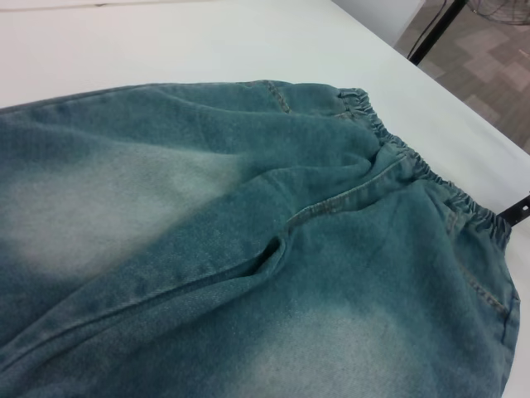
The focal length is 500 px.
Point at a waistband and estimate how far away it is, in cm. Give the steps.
Position in the image: (464, 207)
Edges: (341, 89), (508, 243)
Size in pixels = √((508 − 341)² + (243 − 89)²) = 227 px
Actual size ≈ 22.5 cm
Depth = focal length × actual size / size in pixels = 500 × 22.5 / 227 = 49.6 cm
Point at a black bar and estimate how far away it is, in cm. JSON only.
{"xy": [515, 211], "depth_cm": 52.1}
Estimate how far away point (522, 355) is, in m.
0.40
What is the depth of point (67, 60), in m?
0.41
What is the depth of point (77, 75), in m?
0.40
